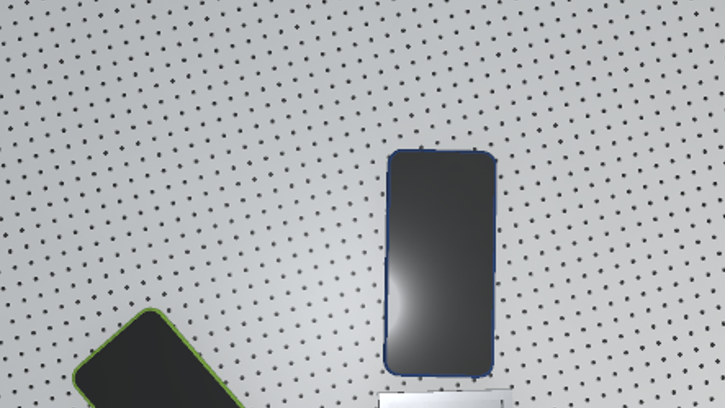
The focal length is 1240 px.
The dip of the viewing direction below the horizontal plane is 83°.
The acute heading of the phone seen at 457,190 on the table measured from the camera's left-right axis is 89°.
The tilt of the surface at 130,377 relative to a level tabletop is 0°.
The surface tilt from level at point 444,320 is 0°.
